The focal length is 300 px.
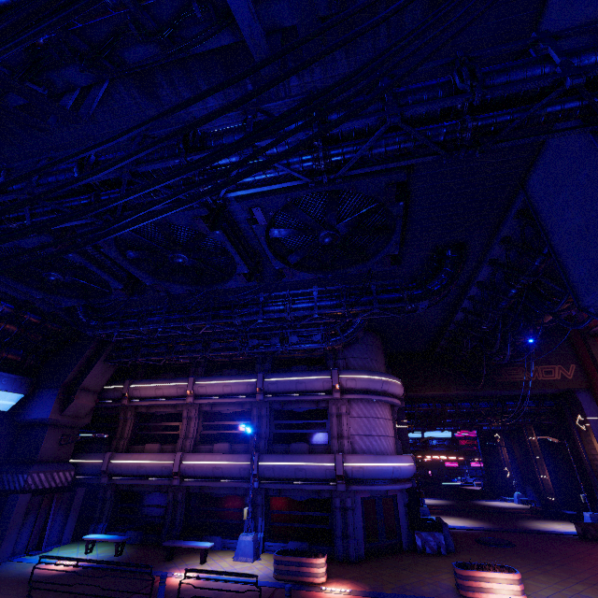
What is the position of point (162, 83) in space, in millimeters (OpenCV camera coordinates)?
(-3350, -5270, 7316)

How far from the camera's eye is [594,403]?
22141 millimetres

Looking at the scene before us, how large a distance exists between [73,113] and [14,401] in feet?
66.8

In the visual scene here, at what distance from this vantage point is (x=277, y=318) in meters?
13.5

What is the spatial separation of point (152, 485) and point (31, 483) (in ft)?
20.3

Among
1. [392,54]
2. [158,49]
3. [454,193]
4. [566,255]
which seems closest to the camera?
[392,54]

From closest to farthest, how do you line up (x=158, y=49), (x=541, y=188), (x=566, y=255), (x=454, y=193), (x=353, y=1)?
(x=353, y=1) < (x=158, y=49) < (x=566, y=255) < (x=541, y=188) < (x=454, y=193)

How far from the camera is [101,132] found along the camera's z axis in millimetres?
8430

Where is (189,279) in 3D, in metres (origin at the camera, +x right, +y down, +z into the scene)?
(-5.17, -0.90, 14.09)

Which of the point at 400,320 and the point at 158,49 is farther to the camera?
the point at 400,320

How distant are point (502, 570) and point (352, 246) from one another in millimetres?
13560

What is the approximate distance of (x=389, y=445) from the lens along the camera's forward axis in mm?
18156

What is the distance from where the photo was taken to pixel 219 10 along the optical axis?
5.52 meters

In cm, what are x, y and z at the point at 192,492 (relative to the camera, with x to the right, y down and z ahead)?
(-651, 1180, 1820)

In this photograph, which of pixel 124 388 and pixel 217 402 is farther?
pixel 124 388

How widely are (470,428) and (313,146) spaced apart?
129 ft

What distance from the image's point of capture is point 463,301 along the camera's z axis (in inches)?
659

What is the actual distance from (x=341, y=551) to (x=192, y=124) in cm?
1927

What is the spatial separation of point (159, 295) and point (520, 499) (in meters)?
40.7

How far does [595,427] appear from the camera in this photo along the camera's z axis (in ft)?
70.5

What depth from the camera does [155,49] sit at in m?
6.37

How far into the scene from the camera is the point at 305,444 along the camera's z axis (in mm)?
17766

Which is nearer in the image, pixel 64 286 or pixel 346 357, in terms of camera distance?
pixel 64 286
